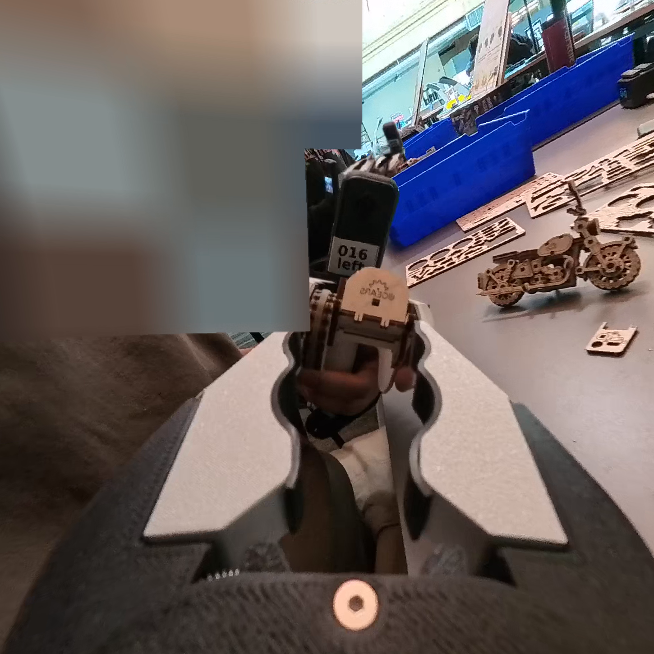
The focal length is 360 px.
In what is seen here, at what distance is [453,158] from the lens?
0.62 metres

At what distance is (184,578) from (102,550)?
1.6 centimetres

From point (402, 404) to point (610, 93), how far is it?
3.082ft

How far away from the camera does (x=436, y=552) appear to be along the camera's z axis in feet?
0.58

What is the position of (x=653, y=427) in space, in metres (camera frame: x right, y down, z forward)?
(0.170, 0.052, 0.170)

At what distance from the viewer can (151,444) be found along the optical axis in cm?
8.1

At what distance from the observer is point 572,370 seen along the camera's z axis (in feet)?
0.76

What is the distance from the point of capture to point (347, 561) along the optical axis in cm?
23.7

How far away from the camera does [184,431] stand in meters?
0.08

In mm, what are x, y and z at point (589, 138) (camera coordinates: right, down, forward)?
(490, -346, 656)

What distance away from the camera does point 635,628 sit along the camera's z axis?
4.4 centimetres

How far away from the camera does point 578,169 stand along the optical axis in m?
0.51

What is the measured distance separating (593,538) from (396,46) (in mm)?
6501

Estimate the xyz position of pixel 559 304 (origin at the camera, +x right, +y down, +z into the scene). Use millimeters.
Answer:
(202, -19, 297)

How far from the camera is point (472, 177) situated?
64.0 centimetres

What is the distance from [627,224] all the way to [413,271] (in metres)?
0.27
